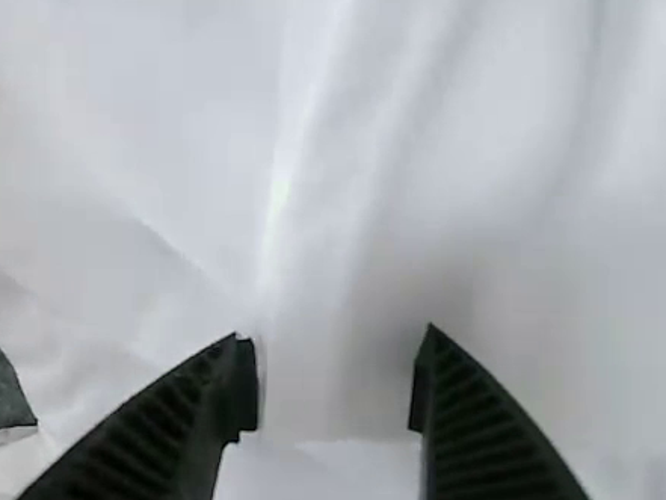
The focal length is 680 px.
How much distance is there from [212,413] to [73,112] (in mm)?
66

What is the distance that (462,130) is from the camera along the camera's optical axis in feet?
0.413

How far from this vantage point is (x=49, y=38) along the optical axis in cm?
12.7

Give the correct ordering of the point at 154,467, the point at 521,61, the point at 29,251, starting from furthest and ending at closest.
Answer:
the point at 29,251 → the point at 521,61 → the point at 154,467

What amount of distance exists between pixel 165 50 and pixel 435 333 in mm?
73

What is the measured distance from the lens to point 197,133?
13.3cm

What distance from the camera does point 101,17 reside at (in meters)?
0.125

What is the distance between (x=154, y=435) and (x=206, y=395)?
0.043 feet

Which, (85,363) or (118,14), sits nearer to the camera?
(118,14)

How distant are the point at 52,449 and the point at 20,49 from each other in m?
0.099

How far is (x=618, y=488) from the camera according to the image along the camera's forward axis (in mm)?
152

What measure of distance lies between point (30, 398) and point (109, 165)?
0.219 feet

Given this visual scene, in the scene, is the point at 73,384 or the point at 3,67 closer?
the point at 3,67

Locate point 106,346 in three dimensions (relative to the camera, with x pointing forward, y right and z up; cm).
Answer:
(15.5, -5.3, -2.2)

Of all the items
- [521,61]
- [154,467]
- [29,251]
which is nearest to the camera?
[154,467]

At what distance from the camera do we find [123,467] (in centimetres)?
9.6

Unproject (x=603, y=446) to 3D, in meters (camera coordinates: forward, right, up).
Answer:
(0.149, 0.057, -0.041)

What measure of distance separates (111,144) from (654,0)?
99 mm

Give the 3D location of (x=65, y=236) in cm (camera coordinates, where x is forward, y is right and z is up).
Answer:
(14.4, -5.8, 0.3)

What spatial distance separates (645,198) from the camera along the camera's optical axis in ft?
0.436

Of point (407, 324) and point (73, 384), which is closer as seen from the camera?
point (407, 324)

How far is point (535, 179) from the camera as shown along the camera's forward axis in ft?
0.423

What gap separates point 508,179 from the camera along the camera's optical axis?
129 millimetres
